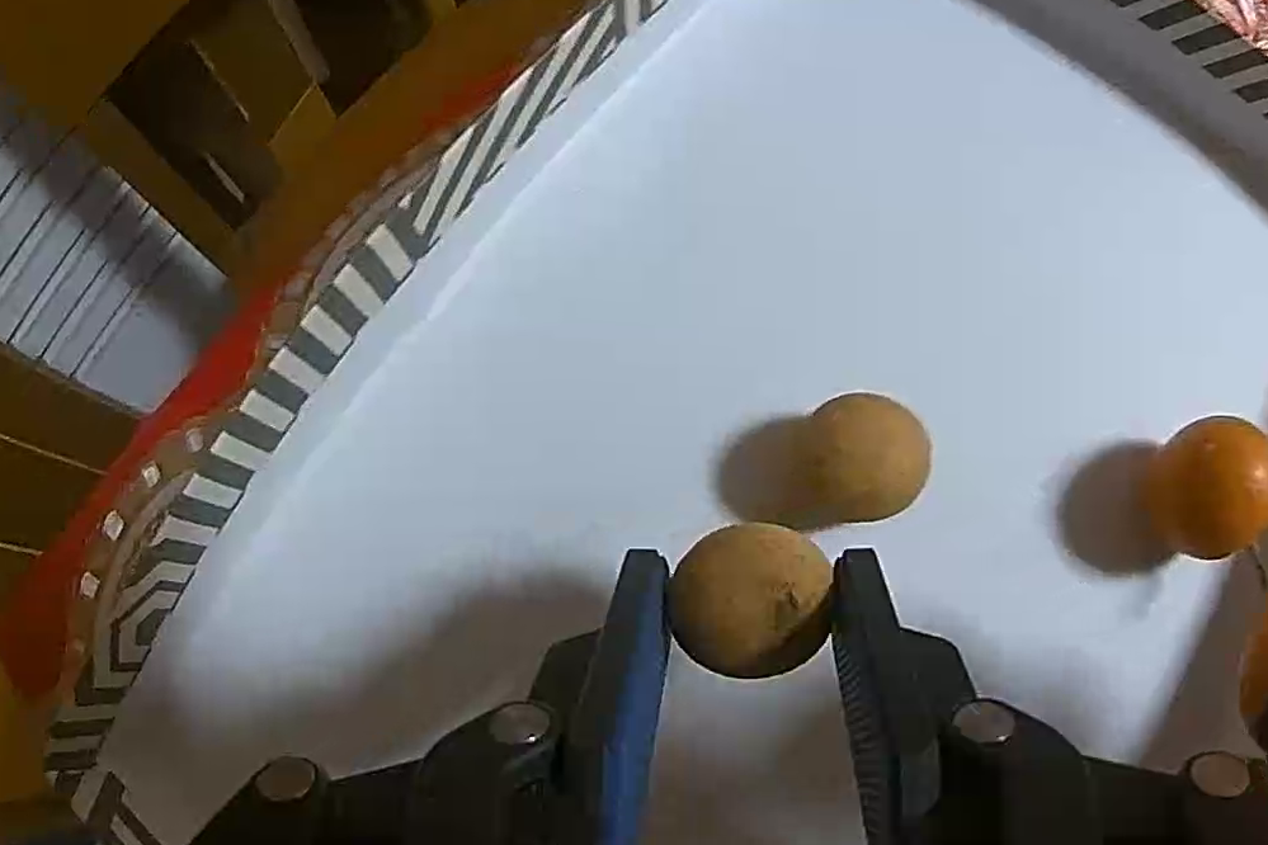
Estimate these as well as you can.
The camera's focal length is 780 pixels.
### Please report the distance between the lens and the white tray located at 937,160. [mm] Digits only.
194

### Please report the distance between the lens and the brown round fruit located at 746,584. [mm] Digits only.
107

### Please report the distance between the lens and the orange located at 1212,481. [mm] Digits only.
145

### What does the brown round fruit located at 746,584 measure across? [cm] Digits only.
2.2

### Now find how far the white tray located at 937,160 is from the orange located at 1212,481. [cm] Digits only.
10.5

